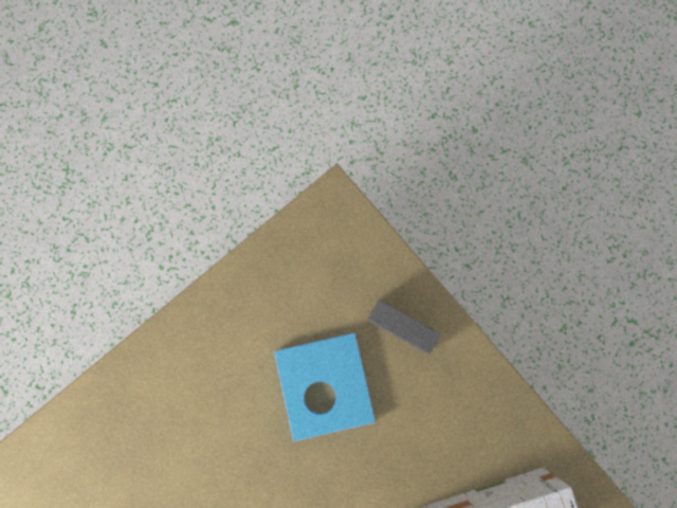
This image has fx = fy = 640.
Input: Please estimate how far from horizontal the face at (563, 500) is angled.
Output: 0 degrees.
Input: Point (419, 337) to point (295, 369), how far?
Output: 140 mm.
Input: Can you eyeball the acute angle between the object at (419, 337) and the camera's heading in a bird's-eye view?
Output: 59 degrees.
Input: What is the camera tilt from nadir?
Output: 7 degrees.
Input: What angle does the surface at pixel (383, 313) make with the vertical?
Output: 90 degrees.
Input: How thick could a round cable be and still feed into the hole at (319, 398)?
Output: 36 mm.
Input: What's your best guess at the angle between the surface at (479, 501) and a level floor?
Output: 90 degrees.
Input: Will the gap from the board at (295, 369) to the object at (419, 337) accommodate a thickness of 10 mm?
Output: Yes.
